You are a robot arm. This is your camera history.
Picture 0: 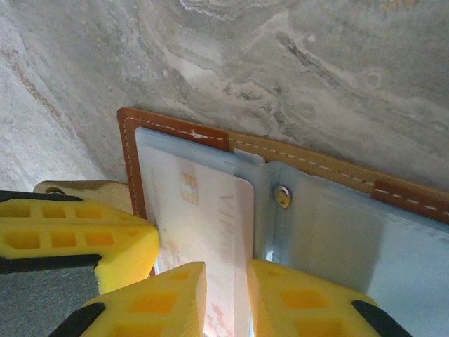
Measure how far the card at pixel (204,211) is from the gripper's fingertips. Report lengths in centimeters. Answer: Approximately 2.2 centimeters.
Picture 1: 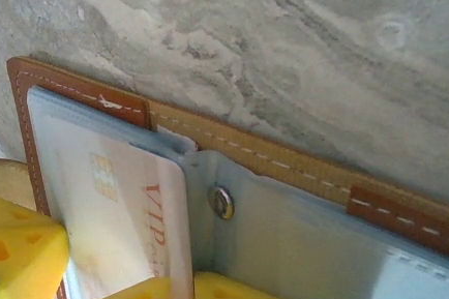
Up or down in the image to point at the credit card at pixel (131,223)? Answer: Move up in the image.
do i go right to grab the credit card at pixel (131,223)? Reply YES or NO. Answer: NO
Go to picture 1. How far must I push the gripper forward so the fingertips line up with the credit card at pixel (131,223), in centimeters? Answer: 1.3 centimeters.
